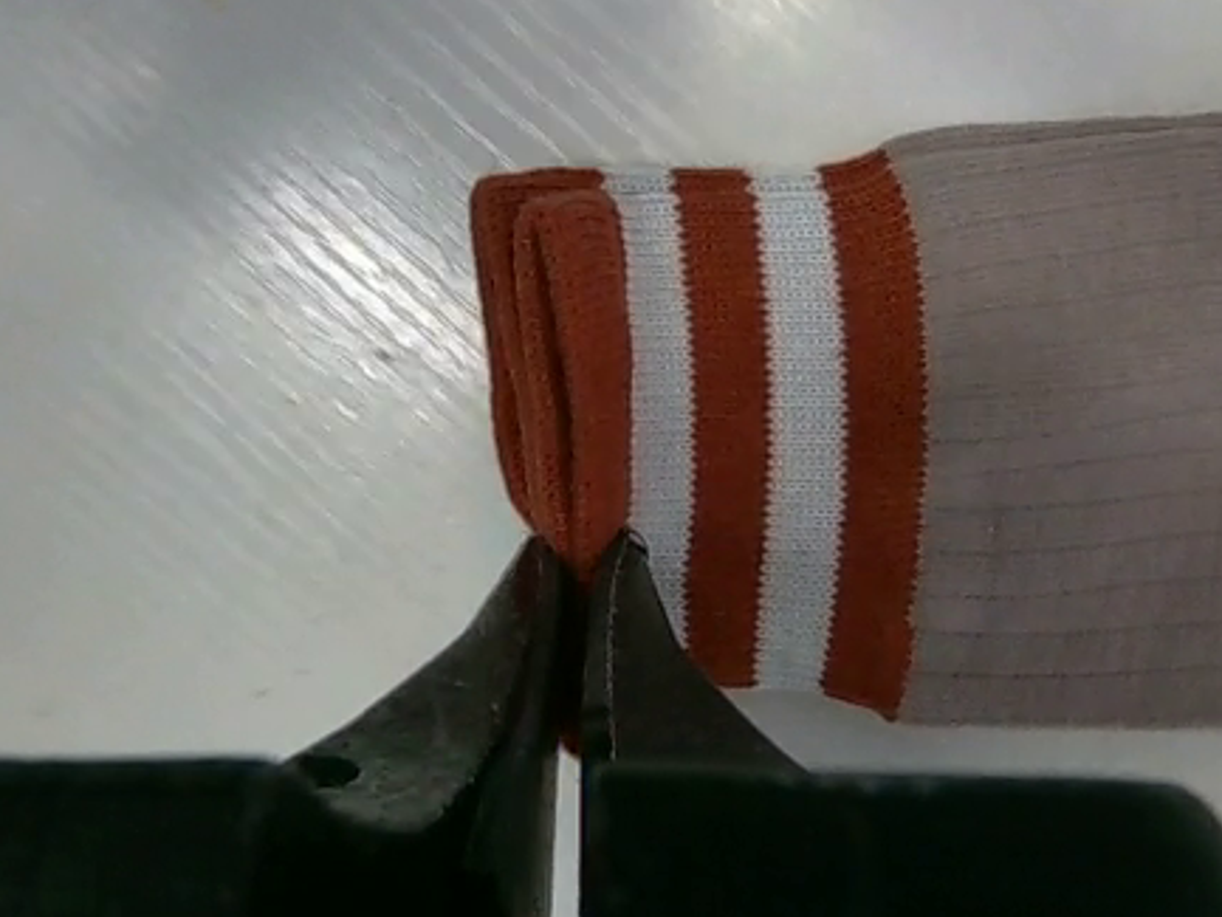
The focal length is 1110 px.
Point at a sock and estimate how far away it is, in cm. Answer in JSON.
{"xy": [1048, 421], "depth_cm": 14.5}
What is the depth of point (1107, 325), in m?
0.142
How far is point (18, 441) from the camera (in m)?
0.169
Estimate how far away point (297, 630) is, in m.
0.169
